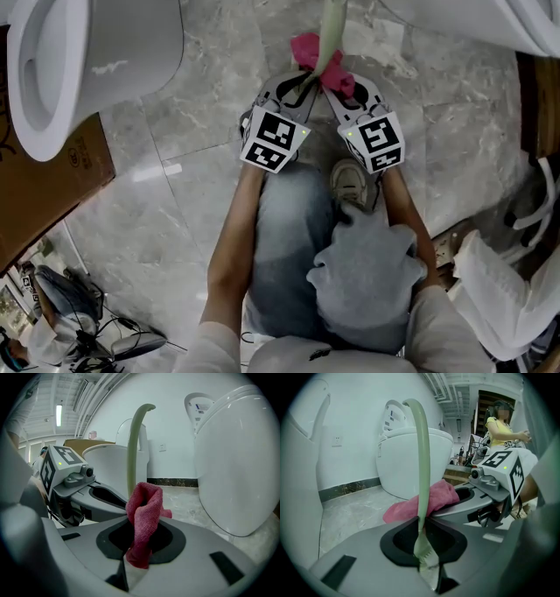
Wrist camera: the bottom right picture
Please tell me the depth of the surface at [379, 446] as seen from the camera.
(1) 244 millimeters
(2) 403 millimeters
(2) 403 millimeters
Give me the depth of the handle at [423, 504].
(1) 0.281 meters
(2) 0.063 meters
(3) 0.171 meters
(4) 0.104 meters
(4) 0.104 meters
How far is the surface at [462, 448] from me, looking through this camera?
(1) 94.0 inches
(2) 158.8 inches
(2) 158.8 inches
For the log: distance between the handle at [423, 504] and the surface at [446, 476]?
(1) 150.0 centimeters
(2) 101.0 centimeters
(2) 101.0 centimeters
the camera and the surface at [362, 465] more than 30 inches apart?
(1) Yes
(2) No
(2) No
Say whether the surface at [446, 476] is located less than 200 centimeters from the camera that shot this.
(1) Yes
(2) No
(1) Yes
